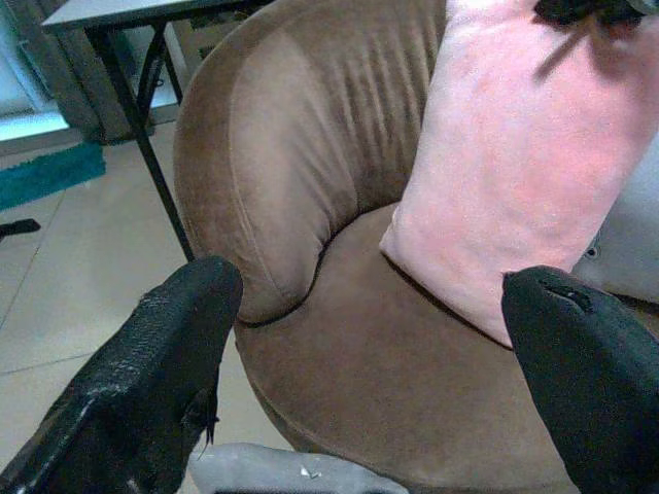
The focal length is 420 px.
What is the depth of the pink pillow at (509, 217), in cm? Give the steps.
Real span ≈ 34.0 cm
Edges: (479, 327), (562, 29)
Span in the image = √((562 - 479)² + (327 - 29)²) = 309 px
Distance from the camera = focal length · real span / span in the image = 420 · 34.0 / 309 = 46.2 cm
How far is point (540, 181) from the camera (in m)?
0.434
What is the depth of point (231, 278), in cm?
9.6
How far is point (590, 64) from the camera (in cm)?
39.2
